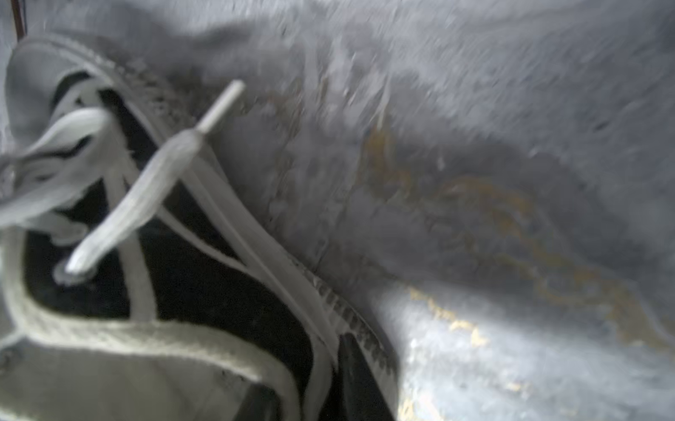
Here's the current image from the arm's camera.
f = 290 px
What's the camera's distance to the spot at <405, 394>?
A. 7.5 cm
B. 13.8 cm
B.

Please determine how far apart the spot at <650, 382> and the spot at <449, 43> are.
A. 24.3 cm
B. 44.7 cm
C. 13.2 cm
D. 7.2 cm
C.

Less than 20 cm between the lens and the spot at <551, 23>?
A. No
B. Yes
B.

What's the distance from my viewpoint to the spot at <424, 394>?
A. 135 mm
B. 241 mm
A.

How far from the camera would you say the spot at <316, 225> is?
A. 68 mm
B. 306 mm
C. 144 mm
C.

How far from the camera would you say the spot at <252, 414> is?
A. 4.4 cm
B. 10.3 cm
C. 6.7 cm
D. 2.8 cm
C.

